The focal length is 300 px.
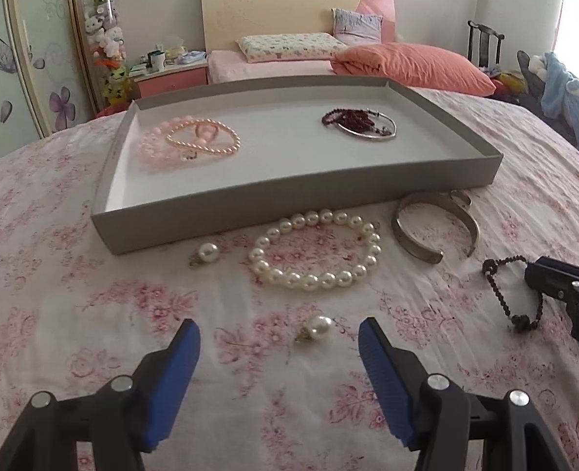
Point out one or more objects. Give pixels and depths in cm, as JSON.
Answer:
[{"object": "loose pearl earring", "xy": [317, 328], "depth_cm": 13.7}]

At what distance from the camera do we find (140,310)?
144mm

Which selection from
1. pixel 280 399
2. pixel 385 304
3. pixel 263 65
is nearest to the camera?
pixel 280 399

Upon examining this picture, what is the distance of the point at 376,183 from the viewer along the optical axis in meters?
0.192

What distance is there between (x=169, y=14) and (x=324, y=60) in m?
1.120

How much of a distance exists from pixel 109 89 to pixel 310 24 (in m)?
1.481

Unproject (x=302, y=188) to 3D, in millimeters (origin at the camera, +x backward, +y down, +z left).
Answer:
(-176, -28, -8)

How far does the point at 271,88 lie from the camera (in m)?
0.325

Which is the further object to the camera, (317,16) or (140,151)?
(317,16)

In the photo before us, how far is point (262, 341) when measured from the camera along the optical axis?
0.449 ft

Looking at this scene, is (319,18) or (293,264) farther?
(319,18)

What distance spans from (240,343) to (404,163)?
0.149 metres

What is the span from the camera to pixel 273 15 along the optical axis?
169.3 cm

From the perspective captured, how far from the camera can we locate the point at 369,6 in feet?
5.788

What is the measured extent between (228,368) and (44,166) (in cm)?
32.5

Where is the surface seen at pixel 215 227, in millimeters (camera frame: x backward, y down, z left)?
(-179, -5, 45)

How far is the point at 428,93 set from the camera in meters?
0.428

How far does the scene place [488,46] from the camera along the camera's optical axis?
5.913 feet
